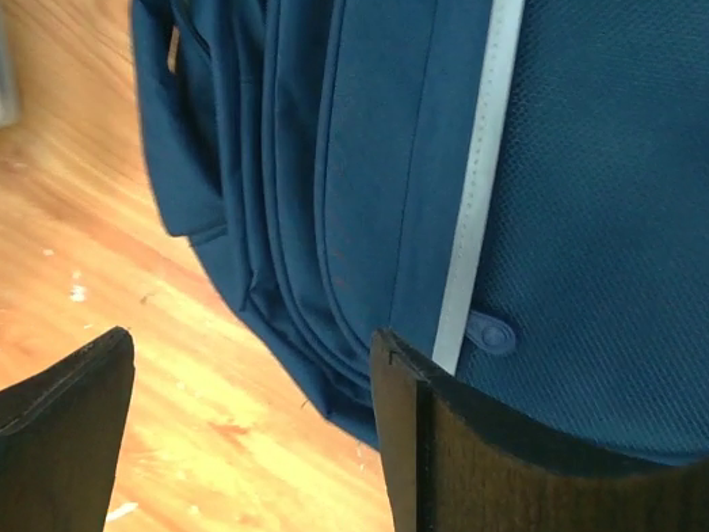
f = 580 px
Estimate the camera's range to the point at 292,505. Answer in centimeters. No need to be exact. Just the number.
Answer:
31
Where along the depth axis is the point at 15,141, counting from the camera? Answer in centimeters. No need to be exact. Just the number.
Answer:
30
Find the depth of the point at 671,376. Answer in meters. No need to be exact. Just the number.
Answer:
0.21
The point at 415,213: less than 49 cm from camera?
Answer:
yes
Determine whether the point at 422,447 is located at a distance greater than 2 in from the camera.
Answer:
yes
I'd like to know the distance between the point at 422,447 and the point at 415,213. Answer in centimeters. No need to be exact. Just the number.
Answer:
12
